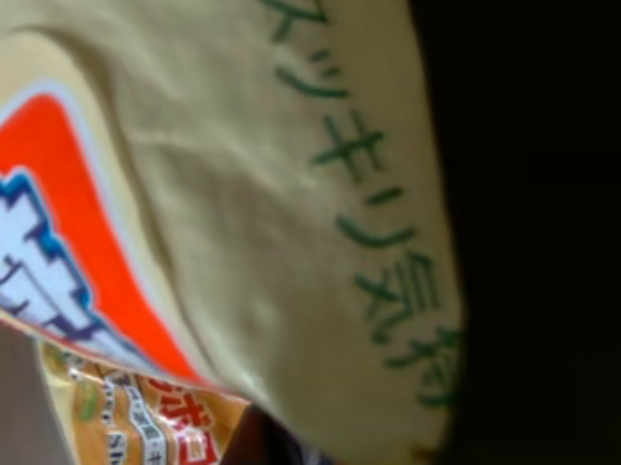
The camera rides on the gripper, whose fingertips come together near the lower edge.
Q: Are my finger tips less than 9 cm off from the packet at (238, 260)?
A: yes
